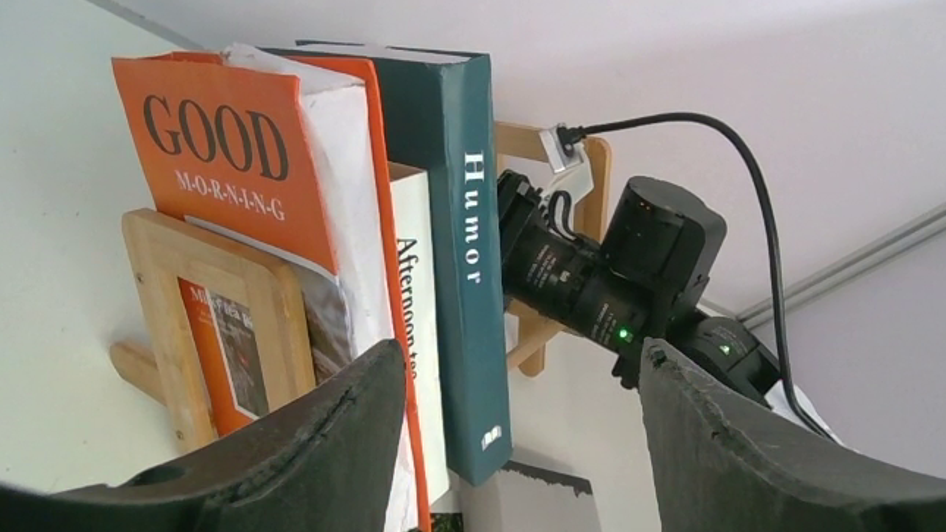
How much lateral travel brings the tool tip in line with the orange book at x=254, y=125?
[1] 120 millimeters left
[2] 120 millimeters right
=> [1]
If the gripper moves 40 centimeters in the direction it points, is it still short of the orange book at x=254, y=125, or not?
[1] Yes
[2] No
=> [2]
